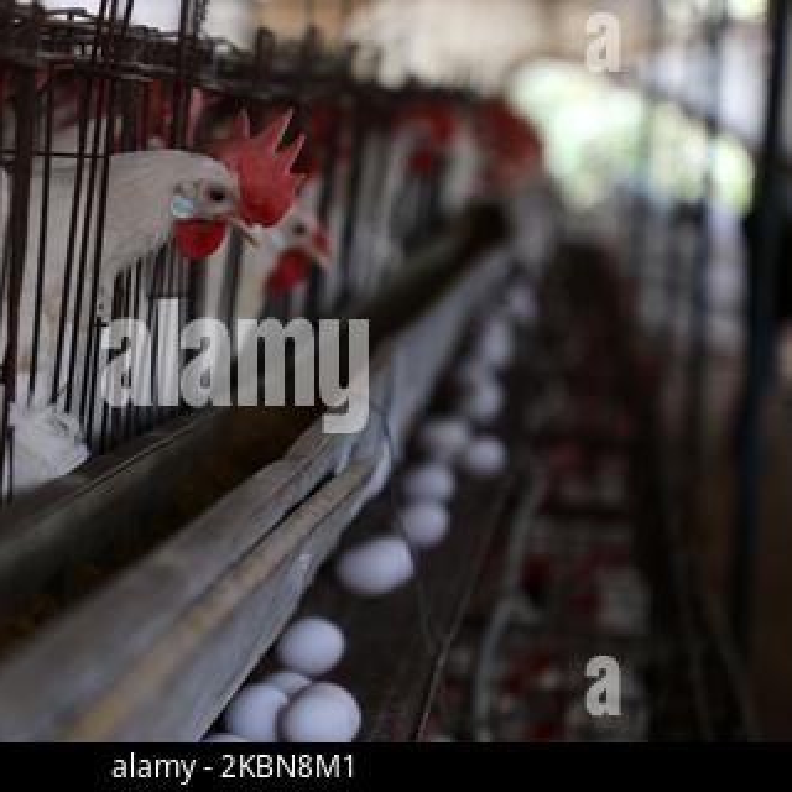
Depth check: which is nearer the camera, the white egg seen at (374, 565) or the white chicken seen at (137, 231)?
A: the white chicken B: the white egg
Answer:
A
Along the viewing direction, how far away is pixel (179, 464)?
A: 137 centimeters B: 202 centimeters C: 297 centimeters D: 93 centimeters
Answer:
A
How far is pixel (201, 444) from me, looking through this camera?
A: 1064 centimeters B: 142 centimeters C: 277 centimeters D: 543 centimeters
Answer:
B
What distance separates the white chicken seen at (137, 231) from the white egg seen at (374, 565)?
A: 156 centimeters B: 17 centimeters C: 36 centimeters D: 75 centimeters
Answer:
C
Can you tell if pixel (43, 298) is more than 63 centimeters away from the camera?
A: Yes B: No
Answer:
A
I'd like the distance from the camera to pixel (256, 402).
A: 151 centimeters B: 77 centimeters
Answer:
A
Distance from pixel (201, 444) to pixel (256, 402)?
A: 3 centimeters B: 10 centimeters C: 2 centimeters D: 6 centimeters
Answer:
B
